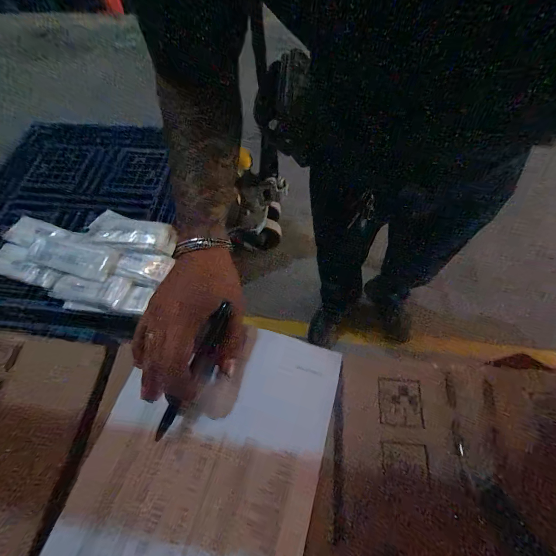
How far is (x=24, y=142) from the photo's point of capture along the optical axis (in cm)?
121.7

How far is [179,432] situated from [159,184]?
4.377ft

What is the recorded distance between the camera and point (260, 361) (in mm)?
304

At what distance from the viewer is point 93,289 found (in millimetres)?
1065

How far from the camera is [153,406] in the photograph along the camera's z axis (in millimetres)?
287

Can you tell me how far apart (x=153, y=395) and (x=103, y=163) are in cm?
165.0

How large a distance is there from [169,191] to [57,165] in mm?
552

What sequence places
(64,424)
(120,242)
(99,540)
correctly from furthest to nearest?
1. (120,242)
2. (64,424)
3. (99,540)

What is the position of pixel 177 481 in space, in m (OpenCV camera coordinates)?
(-0.090, 0.183, 0.261)

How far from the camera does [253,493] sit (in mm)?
254

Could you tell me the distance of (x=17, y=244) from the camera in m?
1.191

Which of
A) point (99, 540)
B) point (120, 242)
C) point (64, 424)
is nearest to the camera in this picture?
point (99, 540)

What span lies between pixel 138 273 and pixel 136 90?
3.280ft

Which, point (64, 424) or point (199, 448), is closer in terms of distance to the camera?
point (199, 448)

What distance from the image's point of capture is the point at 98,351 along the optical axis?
1.006 metres

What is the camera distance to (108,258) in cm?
110.8

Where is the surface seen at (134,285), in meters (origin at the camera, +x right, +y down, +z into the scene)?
(-0.543, 0.030, 1.100)

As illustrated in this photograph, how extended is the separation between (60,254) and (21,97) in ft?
2.198

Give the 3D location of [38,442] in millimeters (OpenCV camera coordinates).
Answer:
(-686, 471, 832)

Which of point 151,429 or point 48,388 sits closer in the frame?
point 151,429

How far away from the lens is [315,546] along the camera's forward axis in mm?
239

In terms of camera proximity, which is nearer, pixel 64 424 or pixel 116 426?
pixel 116 426

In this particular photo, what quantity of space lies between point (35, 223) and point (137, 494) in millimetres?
1500
